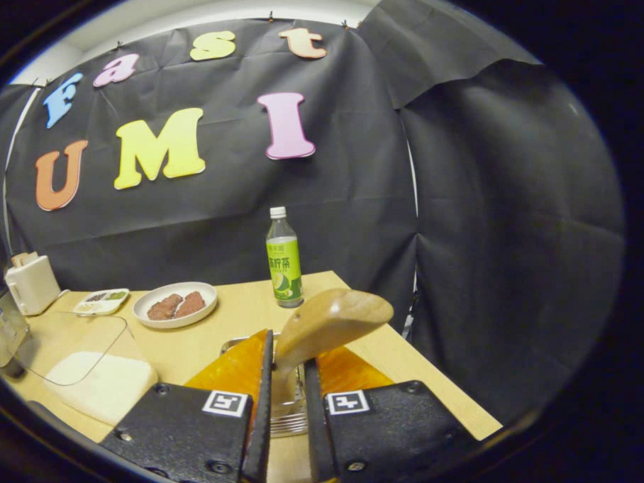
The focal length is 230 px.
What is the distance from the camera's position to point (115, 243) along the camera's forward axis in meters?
0.528

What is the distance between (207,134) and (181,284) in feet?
1.786

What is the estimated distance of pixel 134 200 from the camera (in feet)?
1.791

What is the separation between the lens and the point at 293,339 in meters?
0.094

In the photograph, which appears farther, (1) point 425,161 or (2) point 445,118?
(1) point 425,161

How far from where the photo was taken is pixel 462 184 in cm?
59.7

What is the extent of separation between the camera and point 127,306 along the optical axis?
384 millimetres

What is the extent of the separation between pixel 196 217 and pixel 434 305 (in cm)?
94.2

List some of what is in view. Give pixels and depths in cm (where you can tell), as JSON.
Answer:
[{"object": "wire chopstick holder", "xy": [287, 411]}, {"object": "rice container", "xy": [92, 369]}, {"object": "green bottle", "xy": [284, 258], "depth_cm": 40.5}, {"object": "wooden spoon", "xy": [330, 321], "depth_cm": 8.3}, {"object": "small divided dish", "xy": [101, 301], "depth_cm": 35.5}, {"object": "white box", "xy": [31, 284]}]

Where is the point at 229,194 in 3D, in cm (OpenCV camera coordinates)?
(-28.3, -16.7, 65.6)

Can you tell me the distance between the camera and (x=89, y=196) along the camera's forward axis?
45.8cm

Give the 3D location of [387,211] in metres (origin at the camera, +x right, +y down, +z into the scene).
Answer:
(0.238, -0.122, 0.793)

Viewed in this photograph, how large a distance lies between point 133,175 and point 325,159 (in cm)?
65.9

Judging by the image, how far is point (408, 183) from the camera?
2.619ft

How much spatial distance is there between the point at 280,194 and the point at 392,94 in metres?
0.662

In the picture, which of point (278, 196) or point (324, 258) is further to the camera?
point (324, 258)

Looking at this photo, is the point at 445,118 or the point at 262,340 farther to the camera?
the point at 445,118

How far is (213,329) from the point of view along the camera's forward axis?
1.108ft
